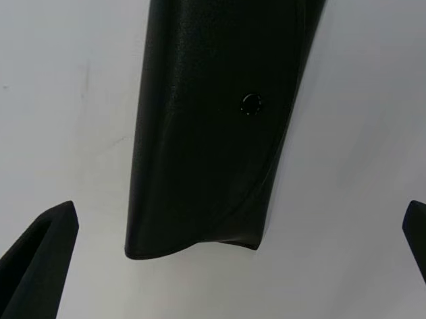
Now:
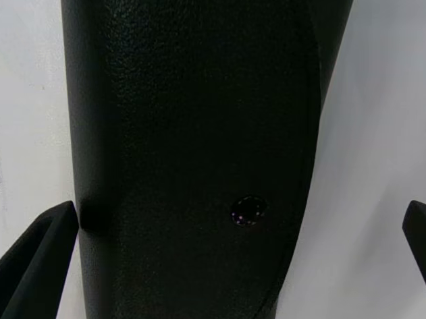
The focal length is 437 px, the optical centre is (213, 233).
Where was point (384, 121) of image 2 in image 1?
[360, 69]
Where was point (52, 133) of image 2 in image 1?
[132, 53]
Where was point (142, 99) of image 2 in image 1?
[200, 6]
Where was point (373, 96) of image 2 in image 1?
[354, 49]
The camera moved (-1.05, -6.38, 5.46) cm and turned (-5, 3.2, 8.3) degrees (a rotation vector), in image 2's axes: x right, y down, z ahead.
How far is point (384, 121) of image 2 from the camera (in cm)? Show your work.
Match in image 1: (360, 69)
Lens distortion: small
Corrected for the turn = (360, 69) rotated by (5, -3.2, -8.3) degrees = (310, 8)
Disparity in y = 8 - 121 = -113 px
Pixels from centre = 8 - 233 = -225 px
Depth = (focal length · move down - pixels from centre · move ahead) / disparity = (437 · (-6.38) - (-225) · 5.46) / (-113) = (-2788.06 - (-1228.5)) / (-113) = -1559.56 / (-113) = 13.8 cm
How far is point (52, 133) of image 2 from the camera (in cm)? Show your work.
Match in image 1: (132, 53)
Lens distortion: small
Corrected for the turn = (132, 53) rotated by (5, -3.2, -8.3) degrees = (73, 20)
Disparity in y = 20 - 133 = -113 px
Pixels from centre = 20 - 233 = -213 px
Depth = (focal length · move down - pixels from centre · move ahead) / disparity = (437 · (-6.38) - (-213) · 5.46) / (-113) = (-2788.06 - (-1162.98)) / (-113) = -1625.08 / (-113) = 14.4 cm
